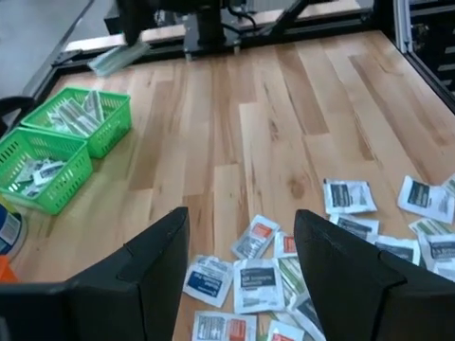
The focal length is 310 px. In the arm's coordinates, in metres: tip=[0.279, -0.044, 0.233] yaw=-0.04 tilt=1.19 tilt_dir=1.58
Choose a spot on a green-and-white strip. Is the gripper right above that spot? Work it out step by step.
Green-and-white strip: pixel (429, 226)
Spot straight below the gripper: below the image
Offset right in the image ~ 0.197 m
Offset up in the image ~ 0.142 m
Image right, in the arm's axes = (cos(yaw), sin(yaw)) = (cos(-0.04), sin(-0.04)) = (0.999, -0.040)
Image up, in the arm's axes = (-sin(yaw), cos(yaw)) = (0.040, 0.999)
Move = offset right * image right + offset up * image up = 0.197 * (0.999, -0.040) + 0.142 * (0.040, 0.999) = (0.202, 0.134) m
Goal = tip + move = (0.279, -0.044) + (0.202, 0.134) = (0.481, 0.090) m
Distance to move = sqrt(0.202**2 + 0.134**2) = 0.242 m
Lined up (within 0.02 m)? 0.242 >= 0.02, so no
